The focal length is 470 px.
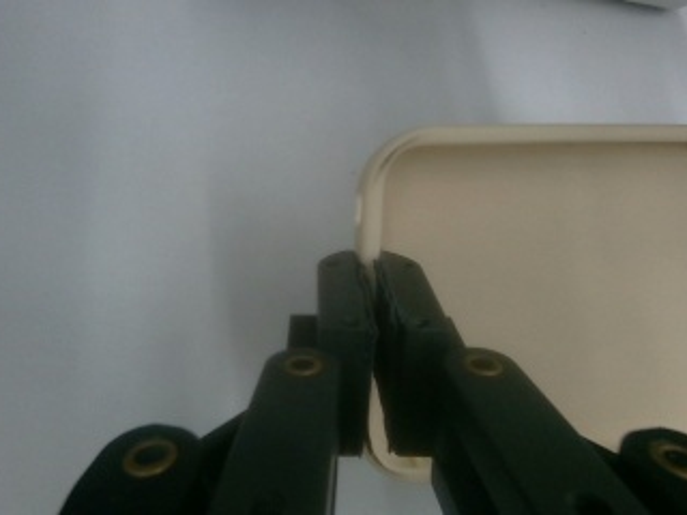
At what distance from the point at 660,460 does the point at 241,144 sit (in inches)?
6.54

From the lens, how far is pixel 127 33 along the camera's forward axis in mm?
185

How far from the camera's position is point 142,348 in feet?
0.505

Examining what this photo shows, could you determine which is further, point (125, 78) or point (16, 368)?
point (125, 78)

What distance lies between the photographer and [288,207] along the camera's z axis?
18.4 centimetres

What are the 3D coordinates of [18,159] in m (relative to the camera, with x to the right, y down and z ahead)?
(-0.115, -0.035, 0.158)

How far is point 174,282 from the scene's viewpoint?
0.163 metres

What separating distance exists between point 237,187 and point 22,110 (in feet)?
0.269

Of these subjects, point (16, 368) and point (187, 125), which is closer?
point (16, 368)

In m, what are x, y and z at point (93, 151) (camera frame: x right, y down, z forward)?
(-0.092, -0.039, 0.167)

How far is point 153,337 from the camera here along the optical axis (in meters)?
0.156

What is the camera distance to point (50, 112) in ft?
0.547

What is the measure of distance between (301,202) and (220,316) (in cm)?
5.5

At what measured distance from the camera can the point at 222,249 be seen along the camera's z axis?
0.562 ft

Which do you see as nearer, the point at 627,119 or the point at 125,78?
the point at 125,78

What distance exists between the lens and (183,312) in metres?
0.161

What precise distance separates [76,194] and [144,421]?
83mm
